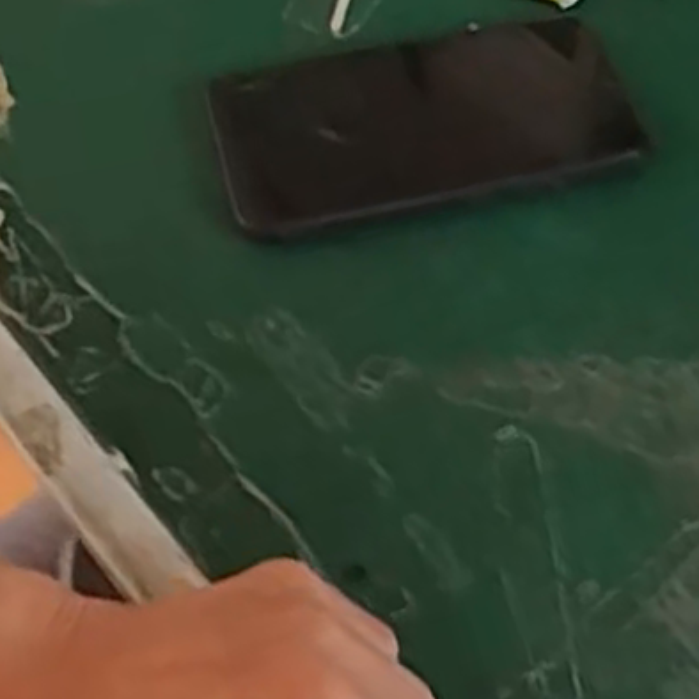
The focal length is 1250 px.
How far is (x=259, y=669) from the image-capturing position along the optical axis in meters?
0.313

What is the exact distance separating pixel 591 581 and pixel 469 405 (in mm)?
69

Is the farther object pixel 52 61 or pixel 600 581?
pixel 52 61

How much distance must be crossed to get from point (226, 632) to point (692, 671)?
0.490ft

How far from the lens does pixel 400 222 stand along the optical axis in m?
0.454

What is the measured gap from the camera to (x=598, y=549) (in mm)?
401

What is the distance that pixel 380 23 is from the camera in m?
0.512

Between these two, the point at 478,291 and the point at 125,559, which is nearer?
the point at 125,559

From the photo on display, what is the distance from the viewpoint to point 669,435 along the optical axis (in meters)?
0.420

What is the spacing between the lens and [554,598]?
0.393 m

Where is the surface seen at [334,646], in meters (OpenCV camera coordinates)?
(-0.004, 0.073, 0.318)

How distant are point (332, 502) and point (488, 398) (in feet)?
0.209

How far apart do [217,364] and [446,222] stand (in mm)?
98

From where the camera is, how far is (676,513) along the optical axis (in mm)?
407

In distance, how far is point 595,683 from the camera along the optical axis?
0.382m

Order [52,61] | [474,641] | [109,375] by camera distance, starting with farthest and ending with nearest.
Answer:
[52,61], [109,375], [474,641]

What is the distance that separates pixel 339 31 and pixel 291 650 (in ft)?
0.922

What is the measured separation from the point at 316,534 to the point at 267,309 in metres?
0.083

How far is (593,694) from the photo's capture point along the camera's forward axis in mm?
380

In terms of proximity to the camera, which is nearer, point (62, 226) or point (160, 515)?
point (160, 515)

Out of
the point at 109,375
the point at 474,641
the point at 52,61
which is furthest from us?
the point at 52,61

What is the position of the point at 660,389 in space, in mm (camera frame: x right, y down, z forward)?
(107, 14, 428)

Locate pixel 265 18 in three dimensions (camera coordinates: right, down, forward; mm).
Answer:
(-35, -135, 503)
